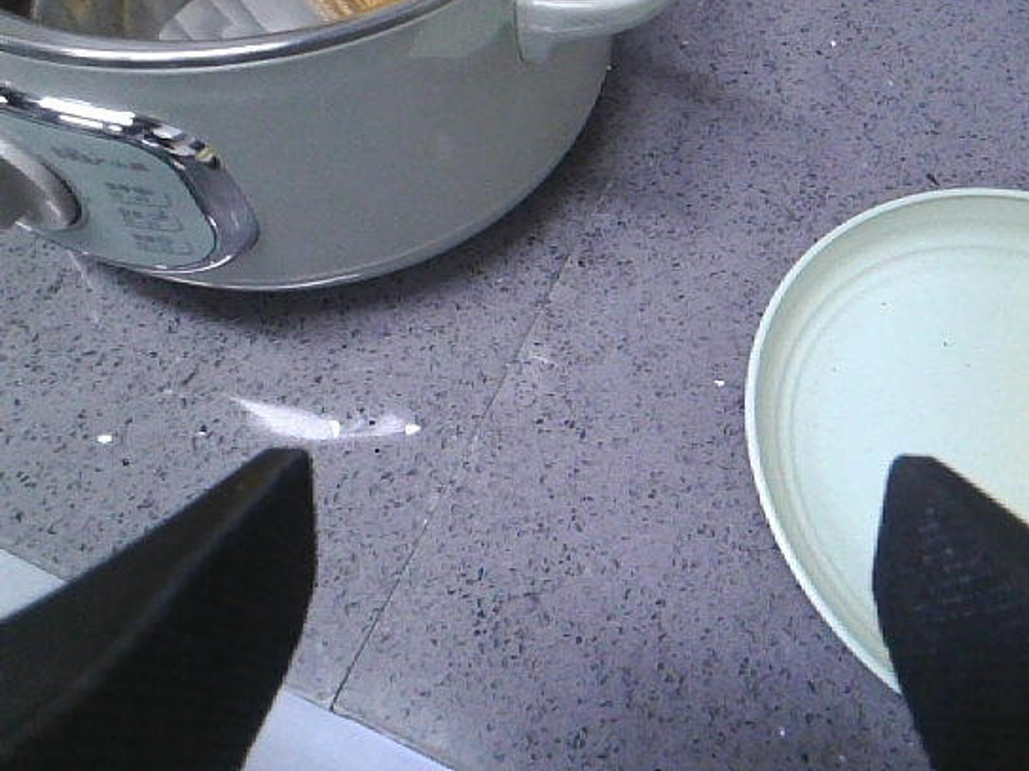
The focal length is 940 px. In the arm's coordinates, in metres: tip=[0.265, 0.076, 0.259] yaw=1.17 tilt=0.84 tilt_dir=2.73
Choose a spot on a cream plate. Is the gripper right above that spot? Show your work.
Cream plate: at (912, 336)
Going straight down, the gripper lands at: (588, 668)
Offset right in the picture ≈ 0.119 m
Offset up in the picture ≈ 0.117 m
Picture right, in the arm's axes = (cos(yaw), sin(yaw)) = (cos(1.17), sin(1.17)) = (0.390, 0.921)
Picture up, in the arm's axes = (-sin(yaw), cos(yaw)) = (-0.921, 0.390)
Move = offset right × picture right + offset up × picture up = 0.119 × (0.390, 0.921) + 0.117 × (-0.921, 0.390) = (-0.061, 0.155) m
New position = tip + move = (0.265, 0.076) + (-0.061, 0.155) = (0.204, 0.231) m
Length of the move = √((-0.061)² + 0.155²) = 0.167 m
Lined up (within 0.02 m)? 0.167 ≥ 0.02, so no
